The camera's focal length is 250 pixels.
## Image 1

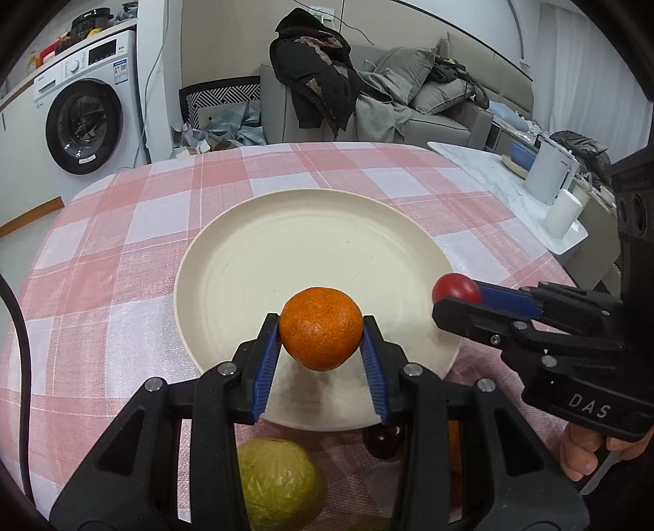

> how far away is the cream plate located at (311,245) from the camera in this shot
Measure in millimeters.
roughly 208 millimeters
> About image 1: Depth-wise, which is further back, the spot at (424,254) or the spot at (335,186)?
the spot at (335,186)
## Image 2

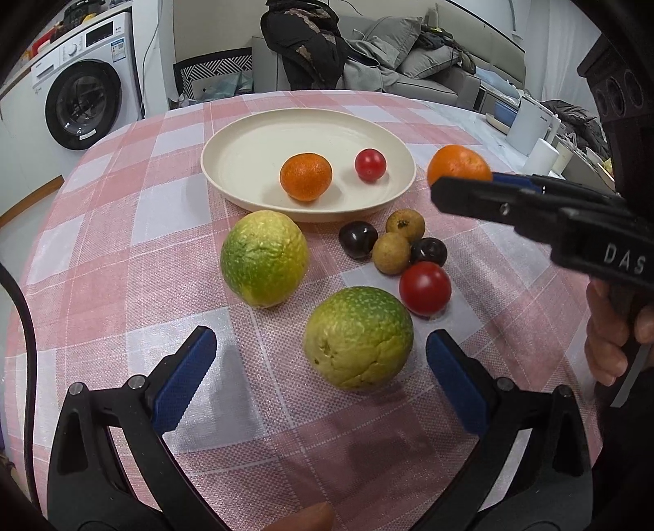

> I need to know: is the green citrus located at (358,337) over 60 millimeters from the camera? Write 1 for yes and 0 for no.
1
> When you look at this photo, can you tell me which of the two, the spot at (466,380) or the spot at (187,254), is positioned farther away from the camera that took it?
the spot at (187,254)
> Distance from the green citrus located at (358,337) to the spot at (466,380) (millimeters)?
roughly 44 millimeters
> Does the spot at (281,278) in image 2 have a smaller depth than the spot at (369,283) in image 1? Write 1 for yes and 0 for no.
1
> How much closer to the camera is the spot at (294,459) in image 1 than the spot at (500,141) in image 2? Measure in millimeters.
601 millimeters
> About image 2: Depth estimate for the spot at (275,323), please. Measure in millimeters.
roughly 136 millimeters
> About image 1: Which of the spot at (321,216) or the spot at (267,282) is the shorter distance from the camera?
the spot at (267,282)
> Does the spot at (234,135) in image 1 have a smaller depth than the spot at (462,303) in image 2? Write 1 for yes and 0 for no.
0
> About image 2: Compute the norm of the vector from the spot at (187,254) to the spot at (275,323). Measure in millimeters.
roughly 81 millimeters
